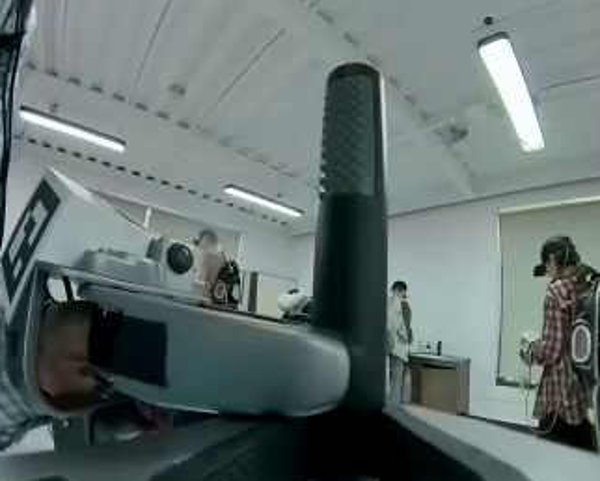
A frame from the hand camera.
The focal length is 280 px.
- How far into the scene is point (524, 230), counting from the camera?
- 257.1 cm
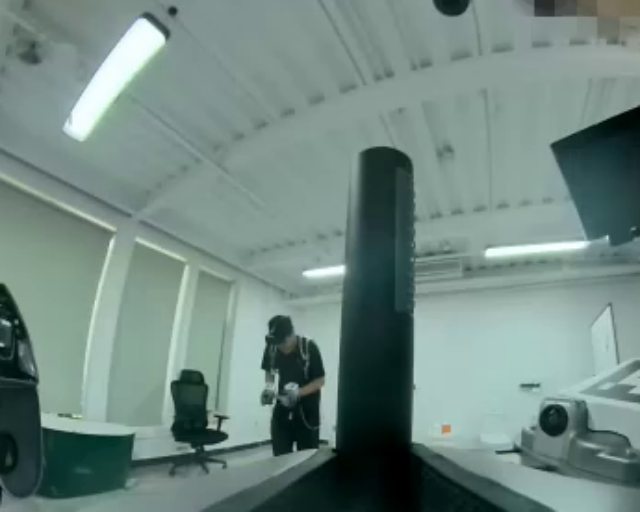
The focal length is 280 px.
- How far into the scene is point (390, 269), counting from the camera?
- 10.0 cm
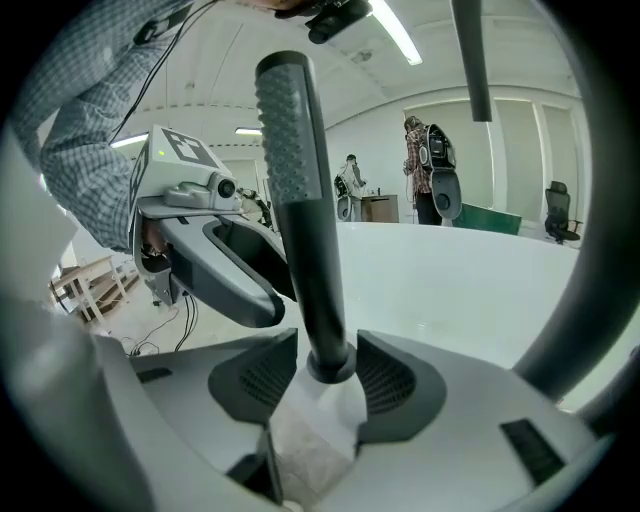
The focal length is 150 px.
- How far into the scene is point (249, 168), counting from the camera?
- 426.9 cm
